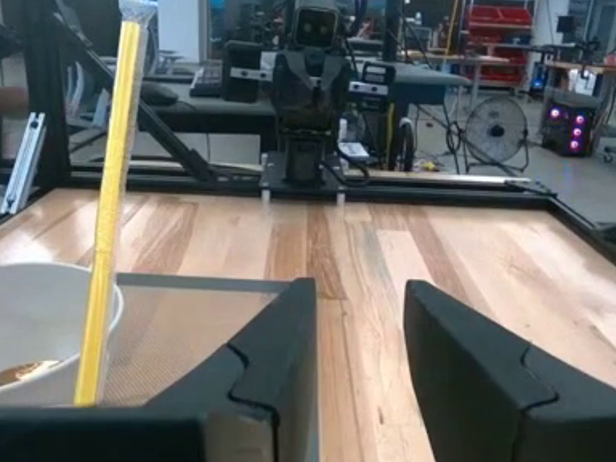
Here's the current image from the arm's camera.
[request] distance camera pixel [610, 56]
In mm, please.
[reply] ~4476 mm
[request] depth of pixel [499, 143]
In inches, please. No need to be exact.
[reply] ~182 in
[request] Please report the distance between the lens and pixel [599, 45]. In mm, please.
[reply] ~4436 mm
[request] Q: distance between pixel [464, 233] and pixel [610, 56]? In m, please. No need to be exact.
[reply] ~4.79 m
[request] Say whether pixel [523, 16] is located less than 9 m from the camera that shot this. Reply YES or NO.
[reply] YES
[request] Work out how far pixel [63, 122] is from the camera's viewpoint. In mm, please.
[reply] ~717 mm
